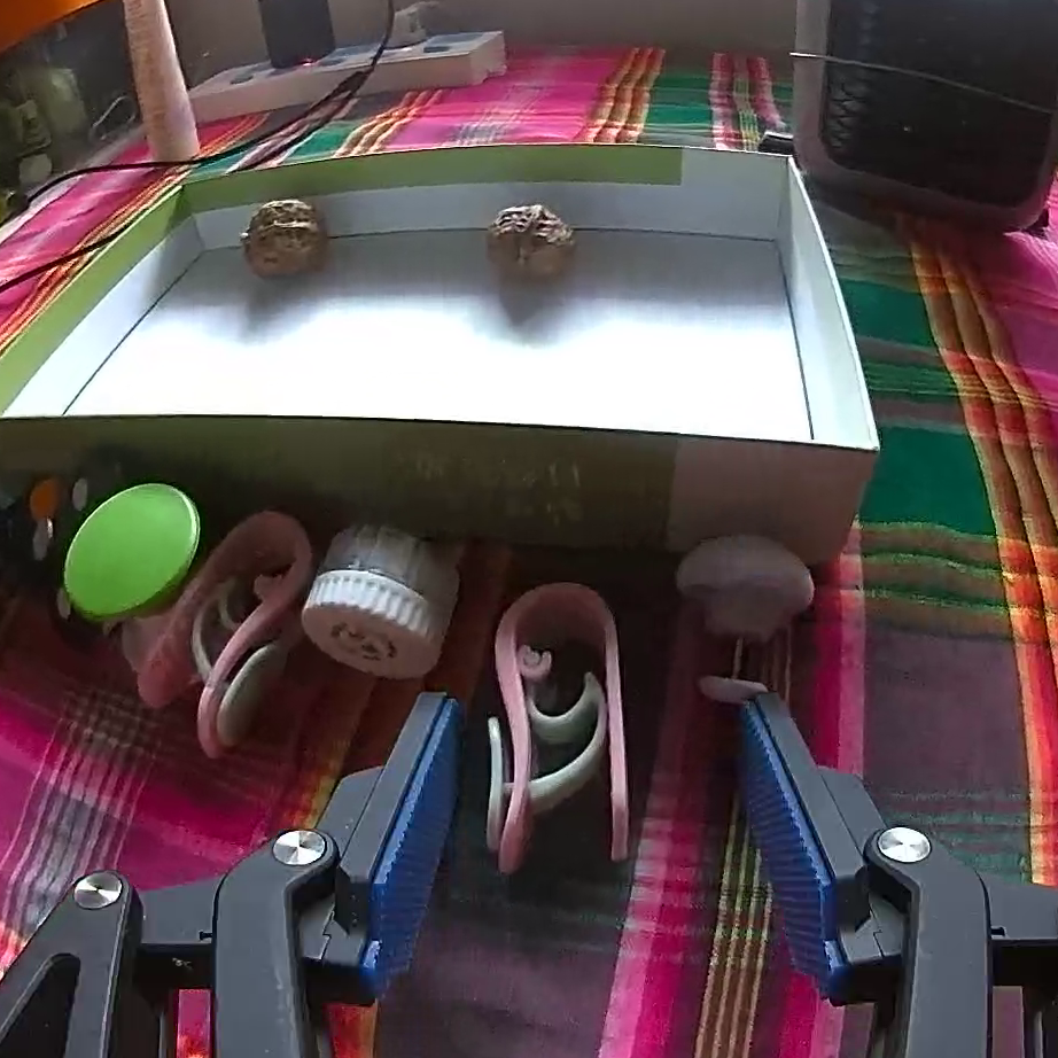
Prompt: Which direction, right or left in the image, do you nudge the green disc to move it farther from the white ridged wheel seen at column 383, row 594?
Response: left

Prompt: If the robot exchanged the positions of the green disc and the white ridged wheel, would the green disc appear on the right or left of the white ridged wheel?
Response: right

